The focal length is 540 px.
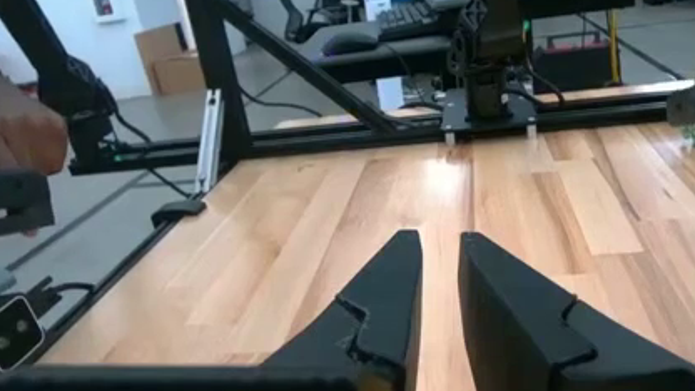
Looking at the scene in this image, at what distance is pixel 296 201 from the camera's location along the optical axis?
631 millimetres

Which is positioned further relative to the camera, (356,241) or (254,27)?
(254,27)

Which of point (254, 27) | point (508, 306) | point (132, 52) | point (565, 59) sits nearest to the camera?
point (508, 306)

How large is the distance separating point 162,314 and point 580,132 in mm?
524

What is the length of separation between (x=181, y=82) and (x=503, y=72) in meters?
4.406

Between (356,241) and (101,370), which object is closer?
(101,370)

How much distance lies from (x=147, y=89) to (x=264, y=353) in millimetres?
4854

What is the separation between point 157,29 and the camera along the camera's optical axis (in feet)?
15.461

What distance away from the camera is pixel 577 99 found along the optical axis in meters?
0.740

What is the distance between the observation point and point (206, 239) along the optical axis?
1.906 ft

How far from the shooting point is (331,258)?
0.500 meters

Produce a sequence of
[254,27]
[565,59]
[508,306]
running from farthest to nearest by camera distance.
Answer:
[565,59] > [254,27] > [508,306]

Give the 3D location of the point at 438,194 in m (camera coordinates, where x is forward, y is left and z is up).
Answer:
(0.581, -0.099, 0.001)

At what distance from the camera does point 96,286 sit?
524 mm

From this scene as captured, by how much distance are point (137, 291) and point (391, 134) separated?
38.4 cm

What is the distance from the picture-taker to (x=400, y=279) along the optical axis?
82mm

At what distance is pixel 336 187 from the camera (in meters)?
0.646

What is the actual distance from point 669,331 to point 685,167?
0.271 meters

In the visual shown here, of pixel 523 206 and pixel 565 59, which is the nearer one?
pixel 523 206

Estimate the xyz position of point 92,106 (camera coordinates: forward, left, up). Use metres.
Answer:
(0.805, 0.364, 0.130)

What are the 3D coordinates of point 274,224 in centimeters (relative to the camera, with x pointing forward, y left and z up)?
(58.5, 7.5, -3.0)

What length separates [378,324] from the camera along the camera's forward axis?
2.68 inches

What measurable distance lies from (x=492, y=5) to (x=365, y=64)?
0.522m
